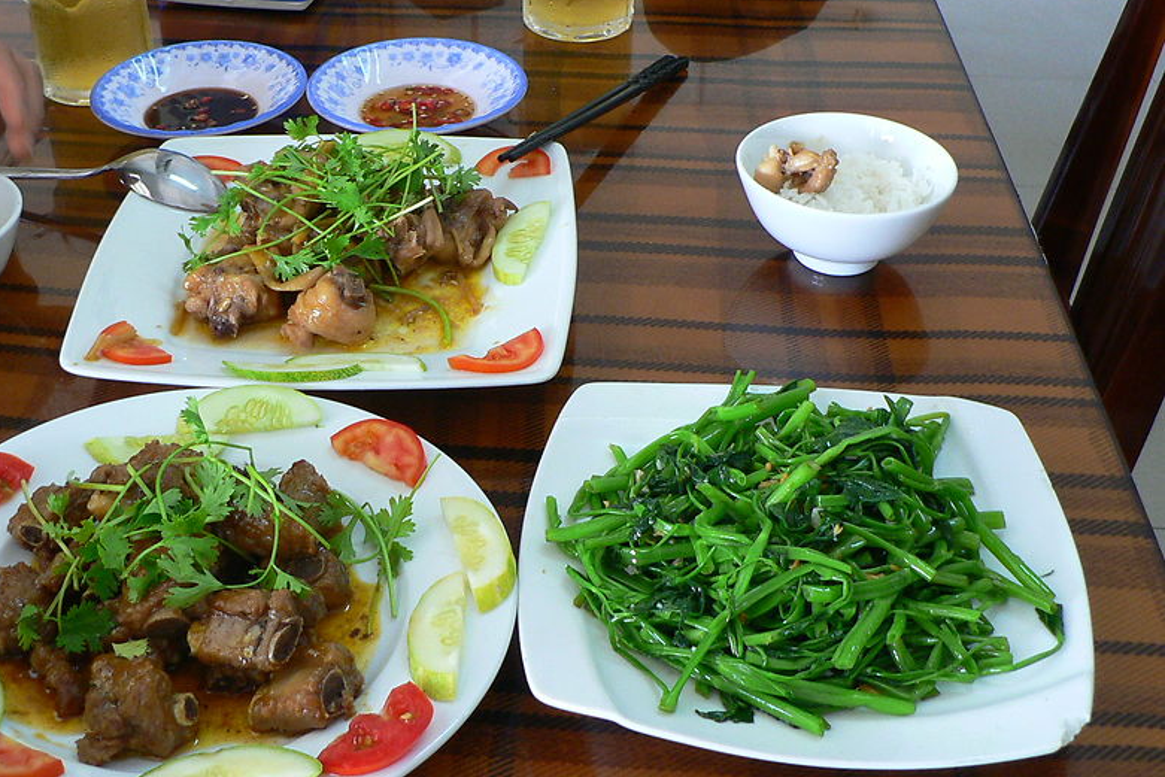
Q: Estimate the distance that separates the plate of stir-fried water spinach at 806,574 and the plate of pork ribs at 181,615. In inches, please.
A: Approximately 9.6 in.
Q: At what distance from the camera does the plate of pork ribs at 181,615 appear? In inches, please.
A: About 28.3 in from the camera.
